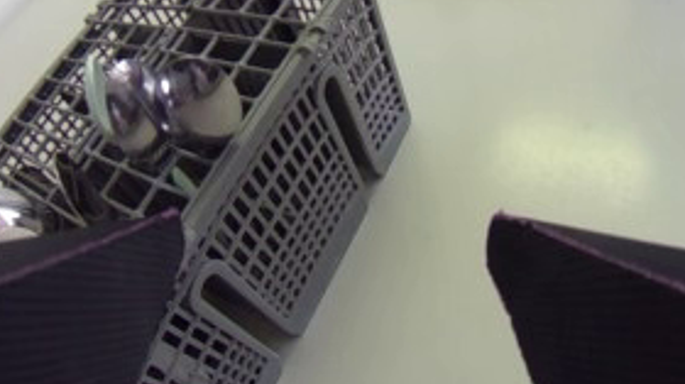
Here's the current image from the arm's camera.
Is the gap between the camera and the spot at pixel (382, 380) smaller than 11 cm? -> No.
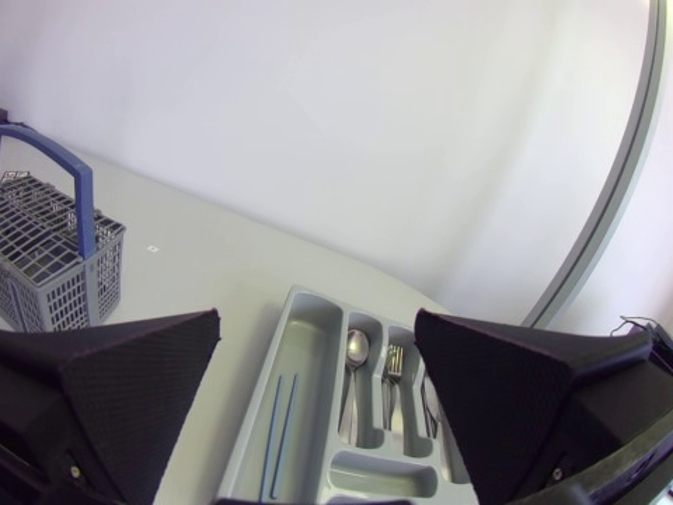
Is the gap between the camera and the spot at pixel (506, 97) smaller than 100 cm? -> Yes.
